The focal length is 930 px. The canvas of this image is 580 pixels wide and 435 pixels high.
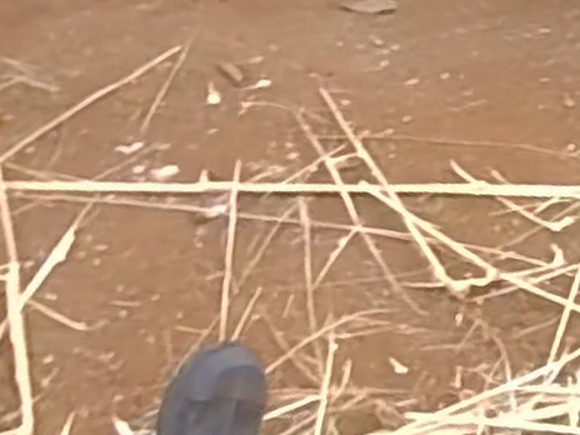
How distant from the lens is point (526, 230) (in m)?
1.358

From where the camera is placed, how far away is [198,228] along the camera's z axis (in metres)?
1.475

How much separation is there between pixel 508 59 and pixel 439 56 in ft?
0.457

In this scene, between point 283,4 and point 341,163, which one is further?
point 283,4

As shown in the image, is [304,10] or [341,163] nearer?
[341,163]

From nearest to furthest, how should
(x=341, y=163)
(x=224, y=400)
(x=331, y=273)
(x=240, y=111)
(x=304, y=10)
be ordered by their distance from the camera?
(x=224, y=400) → (x=331, y=273) → (x=341, y=163) → (x=240, y=111) → (x=304, y=10)

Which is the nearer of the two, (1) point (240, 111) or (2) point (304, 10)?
(1) point (240, 111)

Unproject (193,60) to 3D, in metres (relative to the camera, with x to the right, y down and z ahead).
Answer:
(-0.184, -0.313, 1.899)

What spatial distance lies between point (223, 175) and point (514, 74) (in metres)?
0.604

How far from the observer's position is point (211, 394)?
0.909 metres

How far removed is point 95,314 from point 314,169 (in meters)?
0.426

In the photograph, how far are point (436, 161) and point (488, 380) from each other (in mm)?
511

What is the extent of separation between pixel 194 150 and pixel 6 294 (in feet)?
1.375

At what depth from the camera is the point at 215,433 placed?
91.0 cm

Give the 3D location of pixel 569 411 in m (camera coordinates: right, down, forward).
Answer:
(0.329, 0.231, 1.070)

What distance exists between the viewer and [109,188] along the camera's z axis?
158.6 cm

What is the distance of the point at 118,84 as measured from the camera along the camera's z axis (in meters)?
1.849

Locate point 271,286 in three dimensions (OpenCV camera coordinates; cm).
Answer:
(-2.0, 9.6, 134.3)

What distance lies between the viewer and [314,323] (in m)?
1.272

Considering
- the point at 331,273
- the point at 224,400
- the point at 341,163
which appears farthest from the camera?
the point at 341,163

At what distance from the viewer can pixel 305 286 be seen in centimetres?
133.2

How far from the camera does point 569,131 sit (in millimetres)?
1579

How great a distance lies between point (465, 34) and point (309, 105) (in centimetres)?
42.0
